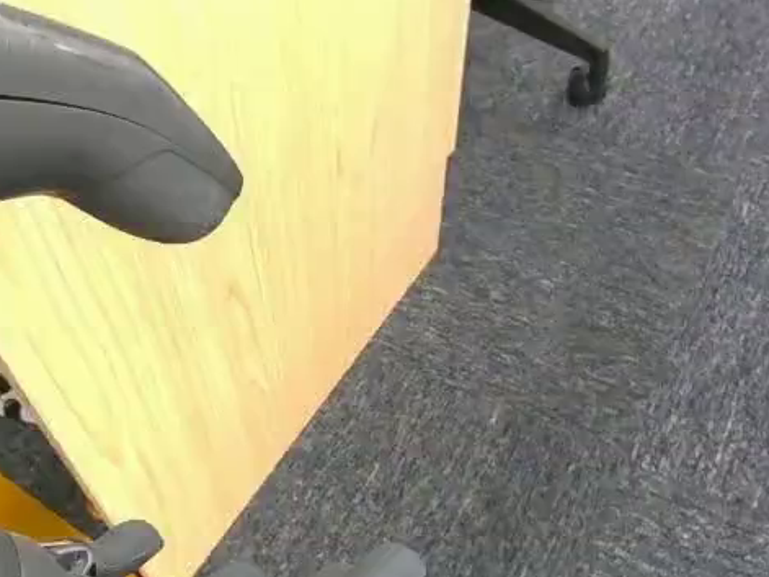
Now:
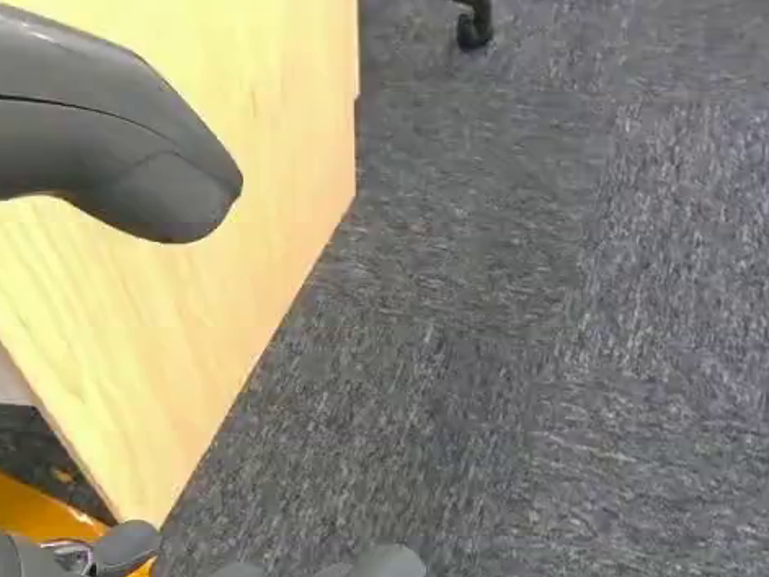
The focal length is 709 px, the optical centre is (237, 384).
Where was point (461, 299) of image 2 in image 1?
[535, 381]
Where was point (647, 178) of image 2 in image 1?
[760, 271]
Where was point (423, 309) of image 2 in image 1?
[493, 387]
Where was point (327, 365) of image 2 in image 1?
[382, 433]
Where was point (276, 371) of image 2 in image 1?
[329, 433]
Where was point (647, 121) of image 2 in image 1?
[768, 206]
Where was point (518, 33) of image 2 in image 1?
[634, 92]
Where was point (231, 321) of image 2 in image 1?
[287, 381]
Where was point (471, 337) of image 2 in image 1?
[541, 424]
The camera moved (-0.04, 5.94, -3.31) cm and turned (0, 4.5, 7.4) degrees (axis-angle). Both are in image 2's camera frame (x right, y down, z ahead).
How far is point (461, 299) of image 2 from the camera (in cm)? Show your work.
Match in image 1: (535, 381)
Lens distortion: small
Corrected for the turn = (535, 381) rotated by (0, -4.5, -7.4) degrees = (469, 347)
Shift in y = 347 - 299 = 48 px
Pixels from centre = 347 - 384 = -37 px
Depth = (focal length * move down - pixels from centre * move ahead) / shift = (709 * 5.94 - (-37) * (-3.31)) / 48 = (4211.46 - 122.47) / 48 = 4088.99 / 48 = 85.2 cm
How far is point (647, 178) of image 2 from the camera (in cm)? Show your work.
Match in image 1: (760, 271)
Lens distortion: small
Corrected for the turn = (760, 271) rotated by (0, -4.5, -7.4) degrees = (661, 217)
Shift in y = 217 - 178 = 39 px
Pixels from centre = 217 - 384 = -167 px
Depth = (focal length * move down - pixels from centre * move ahead) / shift = (709 * 5.94 - (-167) * (-3.31)) / 39 = (4211.46 - 552.77) / 39 = 3658.69 / 39 = 93.8 cm
